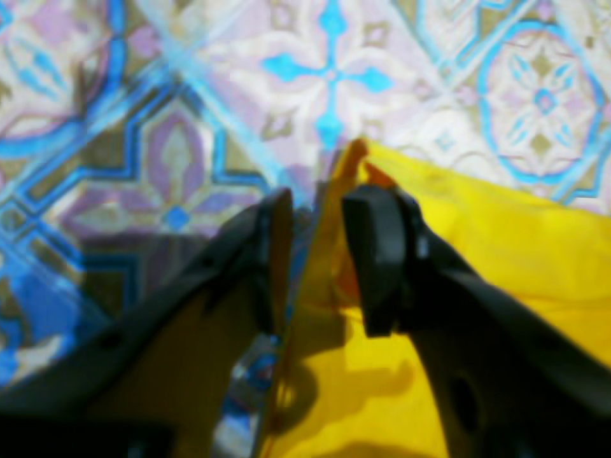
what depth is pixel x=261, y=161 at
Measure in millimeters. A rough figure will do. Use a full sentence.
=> The z-distance from the camera to pixel x=261, y=161 is 149 millimetres.
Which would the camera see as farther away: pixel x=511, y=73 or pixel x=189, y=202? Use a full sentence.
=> In terms of distance to the camera, between pixel x=511, y=73 and pixel x=189, y=202 the larger belongs to pixel x=511, y=73.
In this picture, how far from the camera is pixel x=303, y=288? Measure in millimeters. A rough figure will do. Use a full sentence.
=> Looking through the camera, pixel x=303, y=288 is about 148 millimetres away.
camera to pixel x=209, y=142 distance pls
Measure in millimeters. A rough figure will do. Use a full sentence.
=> Pixel x=209, y=142 is at a depth of 145 millimetres.
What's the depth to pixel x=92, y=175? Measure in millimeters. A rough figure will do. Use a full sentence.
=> In camera coordinates, pixel x=92, y=175 has a depth of 136 millimetres.
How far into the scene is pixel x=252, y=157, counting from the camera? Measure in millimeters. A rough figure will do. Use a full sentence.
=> Pixel x=252, y=157 lies at roughly 148 millimetres from the camera.
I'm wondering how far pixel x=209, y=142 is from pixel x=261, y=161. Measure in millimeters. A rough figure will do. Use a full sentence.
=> Measured point to point, pixel x=261, y=161 and pixel x=209, y=142 are 21 millimetres apart.
